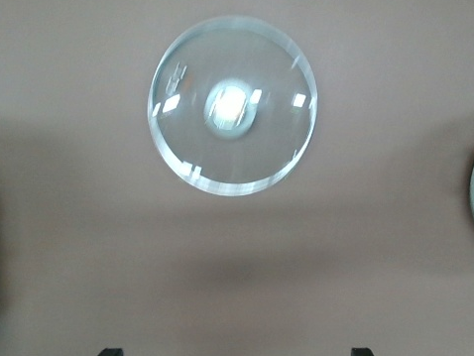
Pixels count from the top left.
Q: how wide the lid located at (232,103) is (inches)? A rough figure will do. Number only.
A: 9
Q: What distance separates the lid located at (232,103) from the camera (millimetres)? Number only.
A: 557
